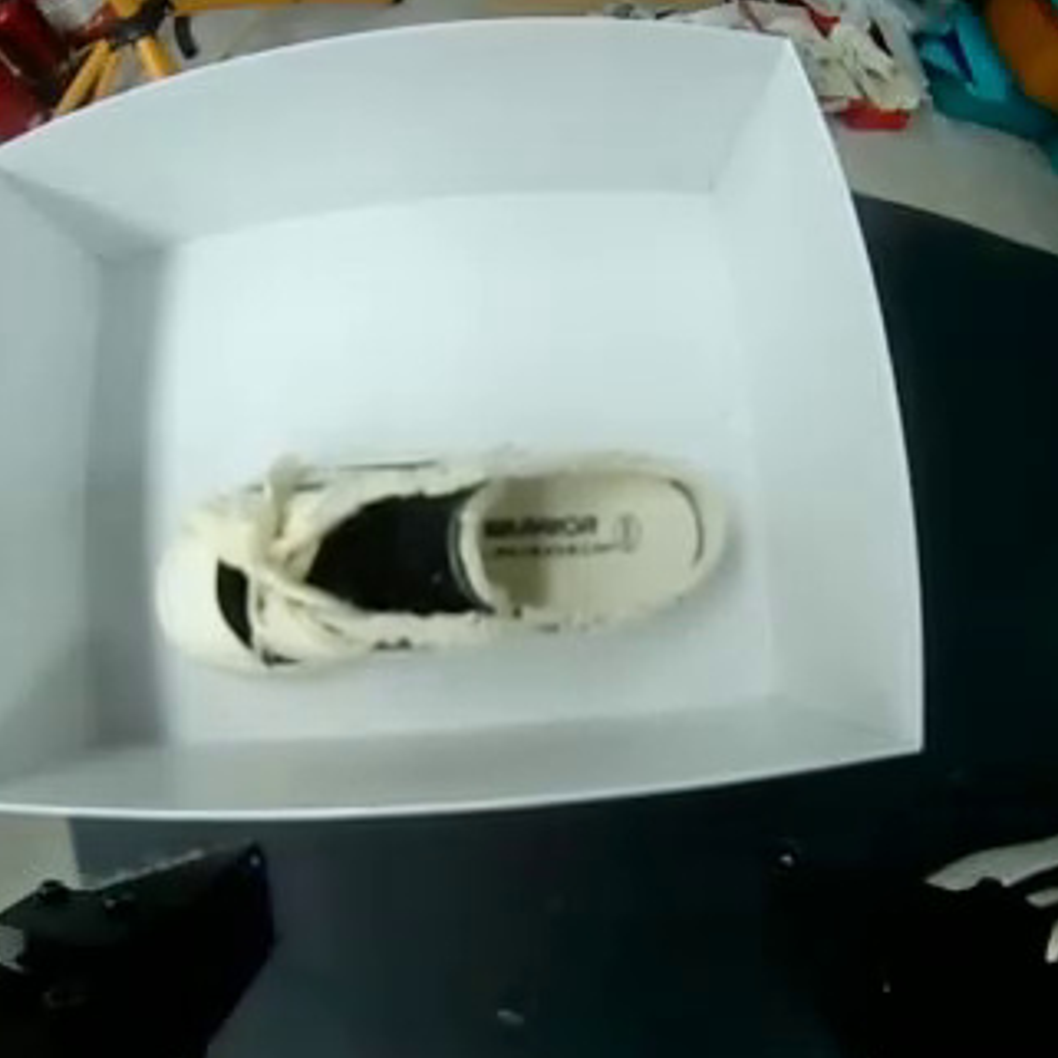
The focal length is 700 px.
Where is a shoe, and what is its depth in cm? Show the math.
Location: (318, 565)
Edge pixels: (429, 463), (449, 646)
Size in the image = √((449 − 429)² + (646 − 463)²) = 184 px
Physical size ≈ 6.8 cm
Depth = focal length × physical size ÷ size in the image = 700 × 6.8 ÷ 184 = 25.9 cm
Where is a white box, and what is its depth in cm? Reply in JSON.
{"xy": [538, 235], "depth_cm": 33.9}
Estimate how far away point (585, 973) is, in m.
0.34
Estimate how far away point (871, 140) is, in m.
1.10
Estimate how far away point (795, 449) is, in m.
0.29
